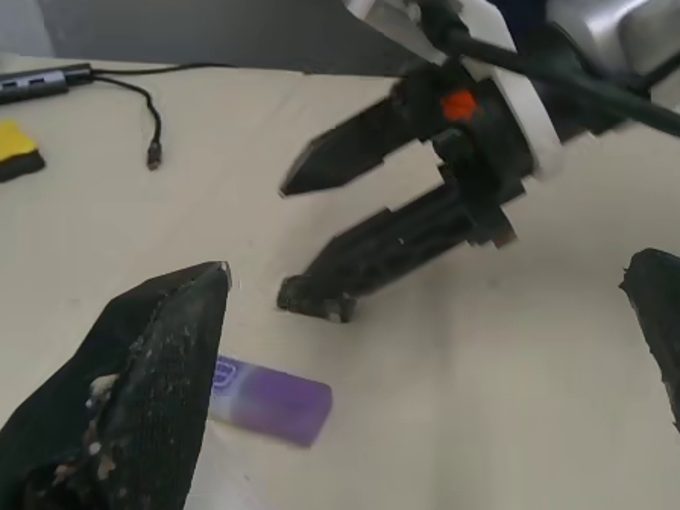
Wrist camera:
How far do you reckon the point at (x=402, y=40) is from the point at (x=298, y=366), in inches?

5.7 inches

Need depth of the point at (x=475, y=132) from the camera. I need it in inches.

8.4 inches

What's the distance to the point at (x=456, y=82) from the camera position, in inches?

8.7 inches

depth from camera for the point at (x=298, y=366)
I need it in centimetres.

27.0 centimetres

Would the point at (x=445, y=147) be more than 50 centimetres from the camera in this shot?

No

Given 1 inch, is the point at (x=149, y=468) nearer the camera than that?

No

